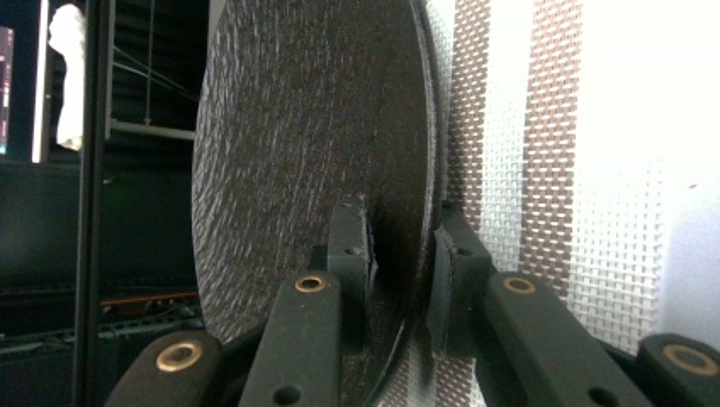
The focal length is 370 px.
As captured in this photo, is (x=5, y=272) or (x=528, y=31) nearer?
(x=528, y=31)

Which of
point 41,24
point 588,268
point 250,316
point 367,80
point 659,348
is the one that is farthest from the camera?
point 41,24

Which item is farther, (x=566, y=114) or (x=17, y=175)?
(x=17, y=175)

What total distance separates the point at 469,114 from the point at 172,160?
4.693 ft

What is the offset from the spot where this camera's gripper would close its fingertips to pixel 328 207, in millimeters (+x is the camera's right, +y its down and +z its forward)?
(-20, -6, 12)

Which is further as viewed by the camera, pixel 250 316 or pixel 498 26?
pixel 250 316

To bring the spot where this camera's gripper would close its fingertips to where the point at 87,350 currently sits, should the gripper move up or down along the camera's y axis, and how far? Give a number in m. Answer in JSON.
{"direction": "down", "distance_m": 0.290}

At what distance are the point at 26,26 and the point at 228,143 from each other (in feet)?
4.417

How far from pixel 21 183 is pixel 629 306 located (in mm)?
1381

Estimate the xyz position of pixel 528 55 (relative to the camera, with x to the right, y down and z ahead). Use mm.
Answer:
(39, -35, 85)

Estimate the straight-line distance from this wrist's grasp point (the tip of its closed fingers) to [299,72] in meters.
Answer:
0.082

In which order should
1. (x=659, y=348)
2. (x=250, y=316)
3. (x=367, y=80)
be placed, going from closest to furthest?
(x=659, y=348) → (x=367, y=80) → (x=250, y=316)

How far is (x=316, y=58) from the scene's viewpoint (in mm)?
140

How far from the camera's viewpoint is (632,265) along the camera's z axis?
6.9cm

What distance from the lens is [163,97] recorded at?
1.432 metres

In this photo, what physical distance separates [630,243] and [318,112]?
0.358 ft

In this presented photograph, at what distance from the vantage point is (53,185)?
1057 millimetres

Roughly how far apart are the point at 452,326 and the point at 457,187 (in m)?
0.042

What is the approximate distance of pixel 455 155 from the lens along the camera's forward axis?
0.102 metres

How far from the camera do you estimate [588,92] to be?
0.075m

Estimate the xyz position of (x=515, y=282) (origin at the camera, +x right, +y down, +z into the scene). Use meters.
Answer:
(0.028, 0.014, 0.065)

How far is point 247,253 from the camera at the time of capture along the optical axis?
0.195 meters

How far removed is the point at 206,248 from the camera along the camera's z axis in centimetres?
22.6

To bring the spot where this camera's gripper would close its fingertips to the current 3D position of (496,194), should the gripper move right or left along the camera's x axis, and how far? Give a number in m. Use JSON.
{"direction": "right", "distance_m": 0.024}

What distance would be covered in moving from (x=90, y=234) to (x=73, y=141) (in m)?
0.262

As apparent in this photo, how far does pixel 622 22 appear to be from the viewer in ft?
0.231

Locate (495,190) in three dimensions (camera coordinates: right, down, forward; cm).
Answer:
(3.4, -0.3, 9.2)
